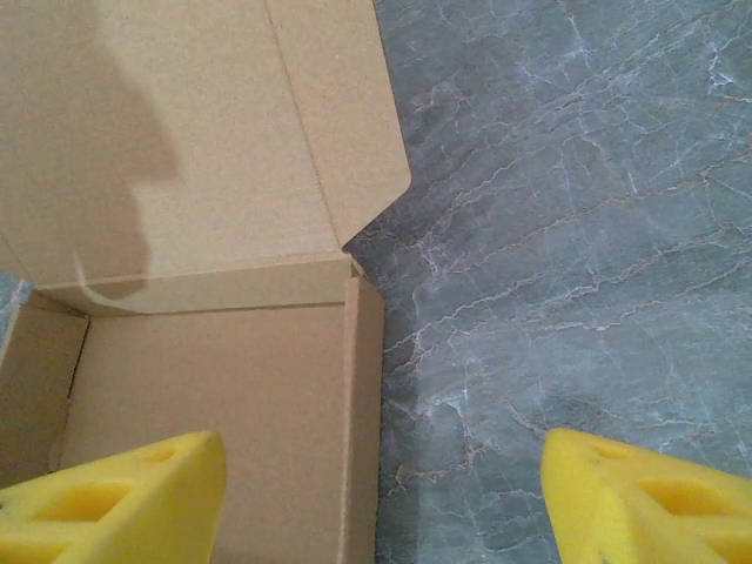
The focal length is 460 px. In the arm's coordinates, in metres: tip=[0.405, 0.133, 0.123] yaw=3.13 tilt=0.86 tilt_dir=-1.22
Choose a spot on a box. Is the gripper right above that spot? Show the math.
Box: pixel (202, 147)
Going straight down, the gripper lands at: (480, 442)
Gap right in the image ≈ -0.086 m
Gap up in the image ≈ 0.112 m
Image right, in the arm's axes = (cos(yaw), sin(yaw)) = (cos(3.13), sin(3.13)) = (-1.000, 0.012)
Image up, in the arm's axes = (-sin(yaw), cos(yaw)) = (-0.012, -1.000)
Move = gap right × image right + gap up × image up = -0.086 × (-1.000, 0.012) + 0.112 × (-0.012, -1.000) = (0.085, -0.113) m
Goal = tip + move = (0.405, 0.133) + (0.085, -0.113) = (0.490, 0.020) m
Length of the move = √(0.085² + (-0.113)²) = 0.141 m
Lined up (within 0.02 m)? 0.141 ≥ 0.02, so no
